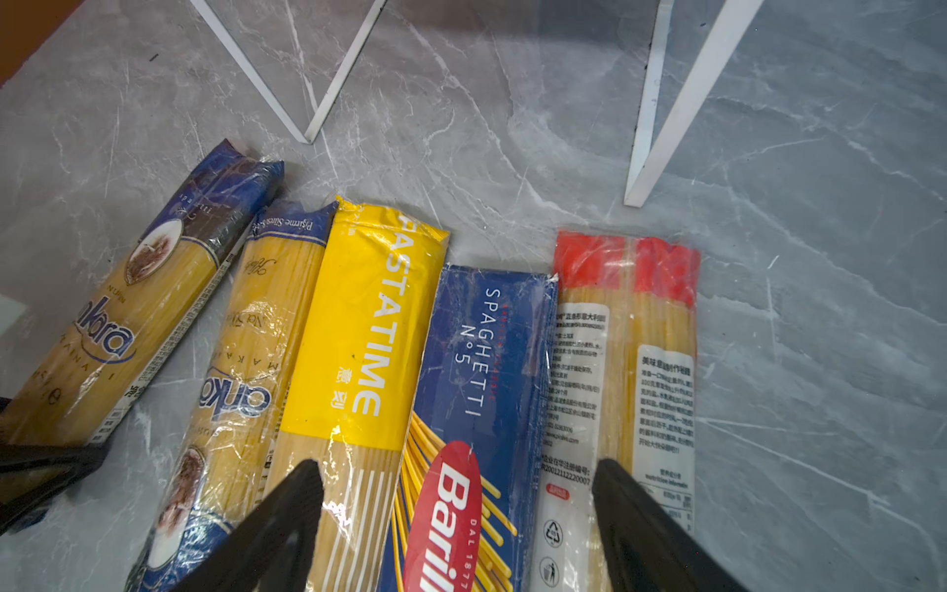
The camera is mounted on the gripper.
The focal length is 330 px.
How far must I push the gripper forward so the fingertips line up with the bright yellow pack at 350,399 in cm? Approximately 8.4 cm.
Relative to where the hand is now, is the bright yellow pack at 350,399 left or right? It's left for the bright yellow pack at 350,399.
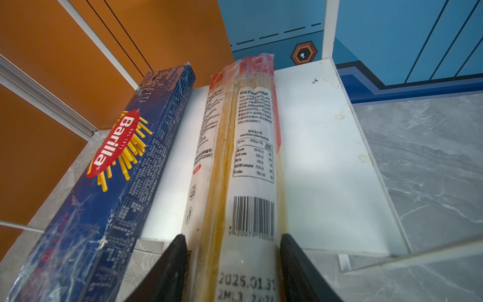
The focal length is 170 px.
How far must I push the gripper forward so the fingertips line up with the Barilla pack at 74,266 in cm? Approximately 0.5 cm.
Relative to where the hand is now, is the Barilla pack at 74,266 left or right? It's left for the Barilla pack at 74,266.
